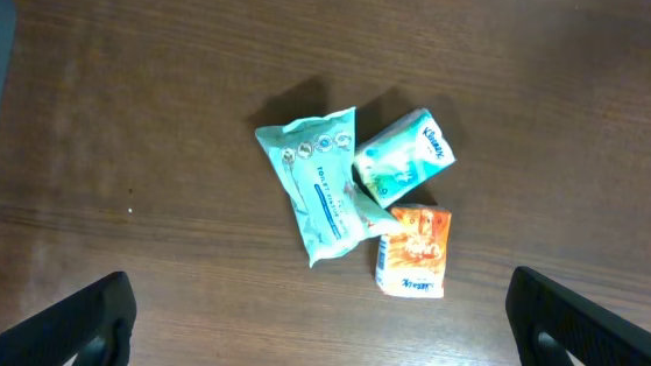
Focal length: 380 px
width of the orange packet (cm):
5.7
